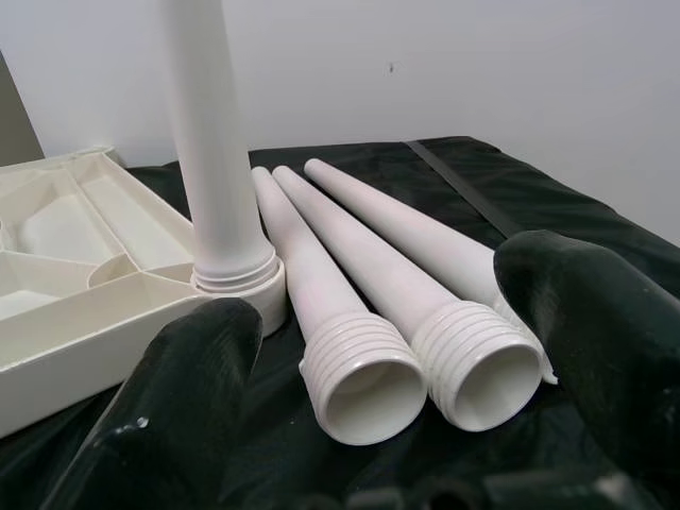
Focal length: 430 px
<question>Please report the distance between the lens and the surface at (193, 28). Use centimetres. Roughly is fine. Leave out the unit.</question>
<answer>17</answer>
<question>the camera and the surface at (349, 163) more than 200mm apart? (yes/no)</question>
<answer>Yes</answer>
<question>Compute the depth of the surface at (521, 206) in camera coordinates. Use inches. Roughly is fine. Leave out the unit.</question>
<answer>15</answer>
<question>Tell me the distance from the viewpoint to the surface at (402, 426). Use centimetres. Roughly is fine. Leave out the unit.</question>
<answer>18</answer>
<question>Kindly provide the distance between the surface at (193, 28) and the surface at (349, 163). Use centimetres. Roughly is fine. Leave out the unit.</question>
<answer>36</answer>
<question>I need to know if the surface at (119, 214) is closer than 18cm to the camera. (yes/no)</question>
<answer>No</answer>
